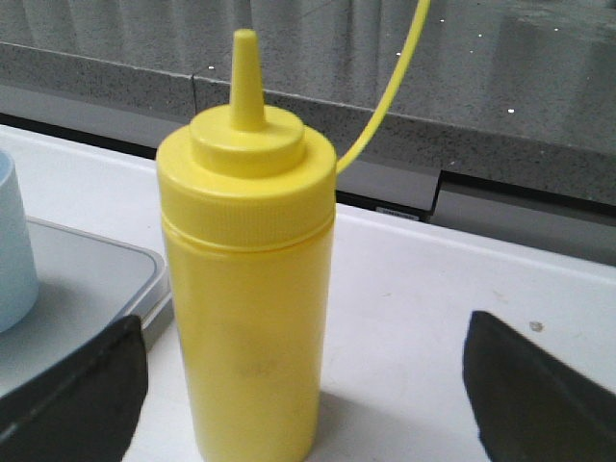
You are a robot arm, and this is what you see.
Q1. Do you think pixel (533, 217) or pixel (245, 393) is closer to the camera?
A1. pixel (245, 393)

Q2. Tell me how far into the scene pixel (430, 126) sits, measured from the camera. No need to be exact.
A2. roughly 14 in

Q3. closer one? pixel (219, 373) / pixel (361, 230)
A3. pixel (219, 373)

